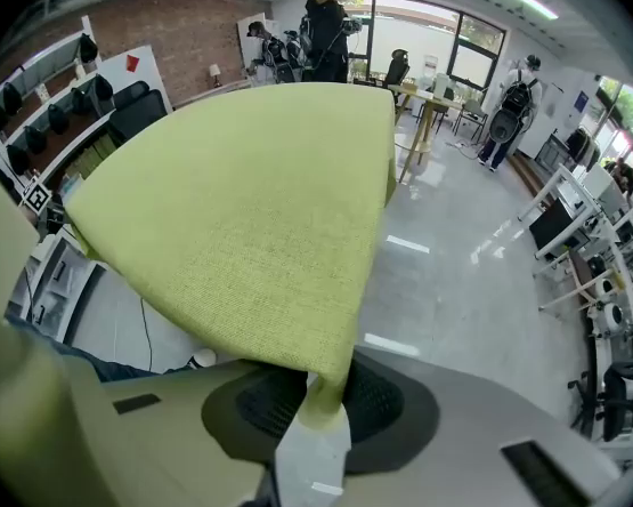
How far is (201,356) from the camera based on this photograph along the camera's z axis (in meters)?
0.842

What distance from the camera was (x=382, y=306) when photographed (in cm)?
106.8

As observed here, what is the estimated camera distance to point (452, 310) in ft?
3.350

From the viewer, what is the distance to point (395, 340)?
94.3cm

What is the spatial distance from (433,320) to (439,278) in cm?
34.8

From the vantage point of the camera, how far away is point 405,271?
120.7 cm

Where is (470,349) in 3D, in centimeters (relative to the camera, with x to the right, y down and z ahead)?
(104.9, 64.6, 85.1)

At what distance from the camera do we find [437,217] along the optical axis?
152.2cm

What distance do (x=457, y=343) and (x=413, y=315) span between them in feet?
1.256

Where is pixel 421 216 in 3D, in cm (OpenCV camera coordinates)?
(101.4, -36.7, 152.8)

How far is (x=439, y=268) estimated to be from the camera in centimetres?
120.7

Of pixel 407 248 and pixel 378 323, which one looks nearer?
pixel 378 323

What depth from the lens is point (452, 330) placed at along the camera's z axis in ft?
3.089

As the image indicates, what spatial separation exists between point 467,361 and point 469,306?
408 millimetres

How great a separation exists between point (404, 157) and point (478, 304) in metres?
2.072

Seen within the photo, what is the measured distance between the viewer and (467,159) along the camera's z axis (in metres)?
2.372

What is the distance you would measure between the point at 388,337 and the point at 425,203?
1435mm

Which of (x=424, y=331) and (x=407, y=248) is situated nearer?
(x=424, y=331)

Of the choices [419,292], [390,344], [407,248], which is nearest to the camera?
[390,344]

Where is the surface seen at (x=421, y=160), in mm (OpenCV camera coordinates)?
(1529, -1379, 2175)

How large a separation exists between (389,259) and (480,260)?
94.5 centimetres

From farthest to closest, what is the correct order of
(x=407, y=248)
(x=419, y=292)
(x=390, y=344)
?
(x=407, y=248), (x=419, y=292), (x=390, y=344)
